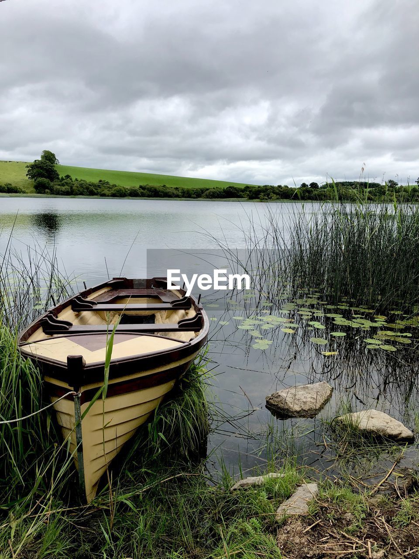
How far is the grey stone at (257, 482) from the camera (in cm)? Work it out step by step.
Endpoints: (233, 485), (284, 475)
Actual size ≈ 30.1 cm
Apparent size = √((284 - 233)² + (485 - 475)²) = 52 px
Focal length ≈ 380 px
Distance from the camera = focal length · actual size / apparent size = 380 · 30.1 / 52 = 220.0 cm
